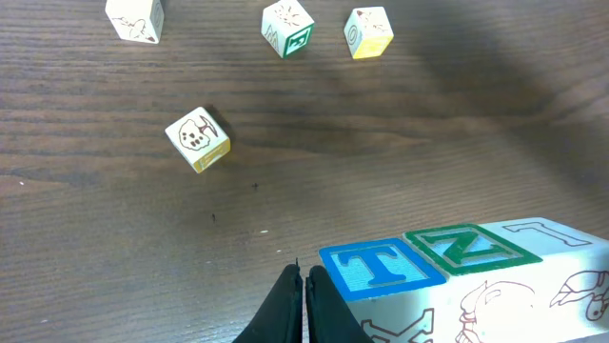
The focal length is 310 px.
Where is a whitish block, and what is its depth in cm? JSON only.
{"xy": [197, 136], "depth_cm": 20.7}
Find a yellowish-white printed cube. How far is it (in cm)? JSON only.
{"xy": [368, 33], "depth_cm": 25.6}
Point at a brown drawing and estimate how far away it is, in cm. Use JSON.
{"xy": [586, 284], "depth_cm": 9.0}
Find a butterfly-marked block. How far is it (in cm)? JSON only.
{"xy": [288, 23], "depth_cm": 24.2}
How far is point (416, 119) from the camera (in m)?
0.280
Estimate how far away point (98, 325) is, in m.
0.195
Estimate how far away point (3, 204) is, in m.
0.200
